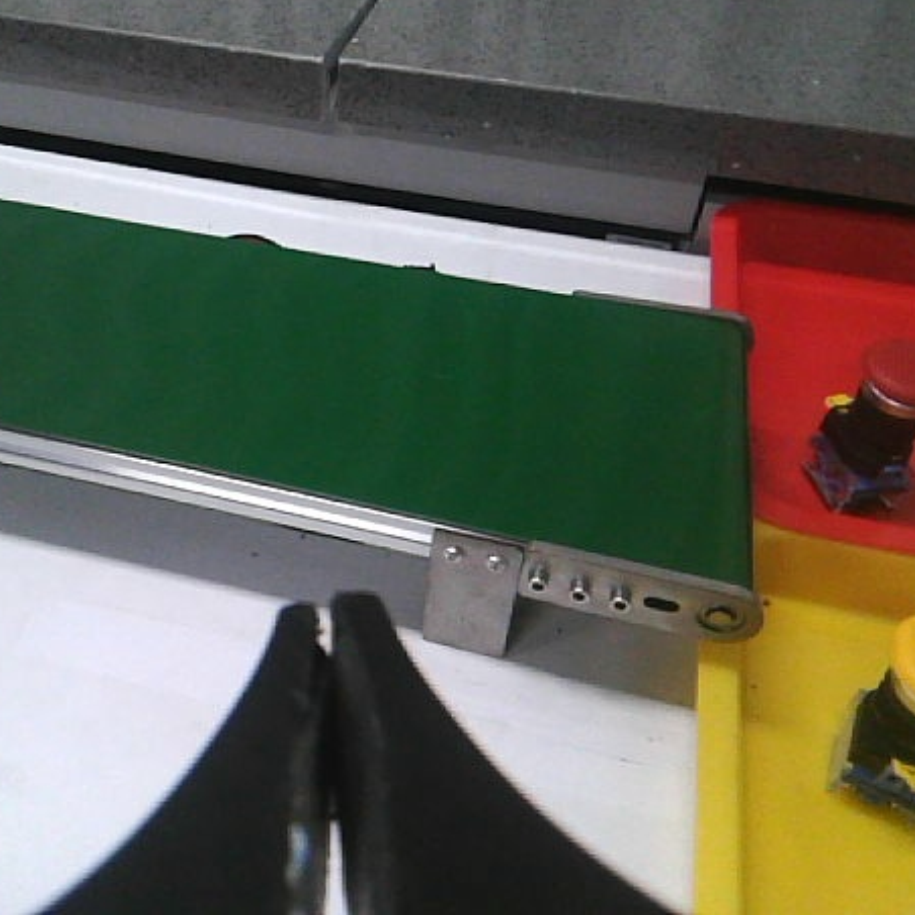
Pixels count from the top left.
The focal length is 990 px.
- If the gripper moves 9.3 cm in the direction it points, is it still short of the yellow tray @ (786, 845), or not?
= yes
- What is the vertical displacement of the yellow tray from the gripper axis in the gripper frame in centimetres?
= 18.9 down
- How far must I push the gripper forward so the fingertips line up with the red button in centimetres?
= 28.5
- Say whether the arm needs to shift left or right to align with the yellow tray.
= right
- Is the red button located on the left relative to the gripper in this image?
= no
